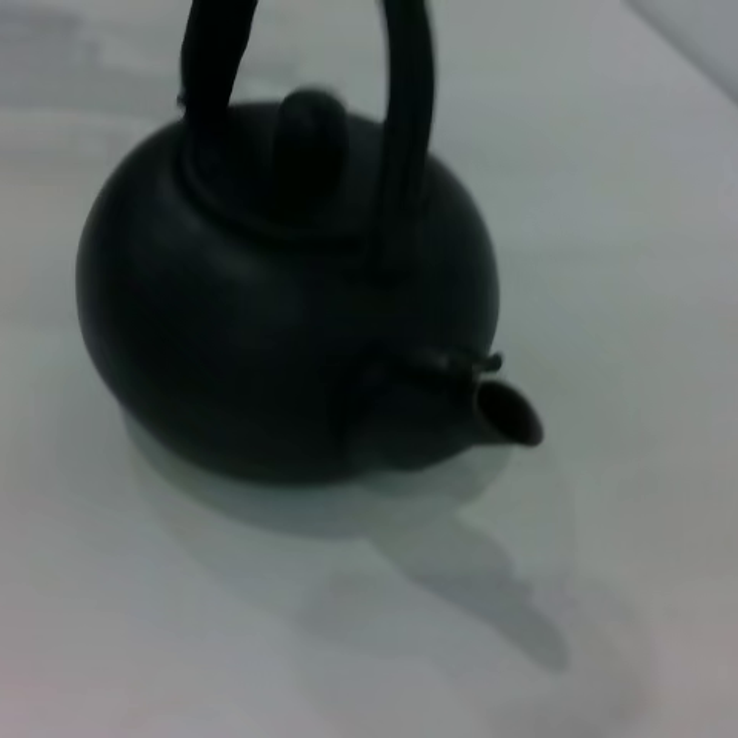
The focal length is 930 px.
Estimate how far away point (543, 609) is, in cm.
27.5
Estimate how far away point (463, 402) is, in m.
0.210
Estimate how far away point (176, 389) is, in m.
0.248
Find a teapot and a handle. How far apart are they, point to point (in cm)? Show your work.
Teapot: pixel (288, 277), depth ≈ 23.6 cm
Handle: pixel (411, 42), depth ≈ 20.8 cm
Difference across the image ≈ 5.7 cm
Depth difference = 23.6 − 20.8 = 2.8 cm
Distance = √(difference across the image² + depth difference²) = √(5.7² + 2.8²) = 6.4 cm
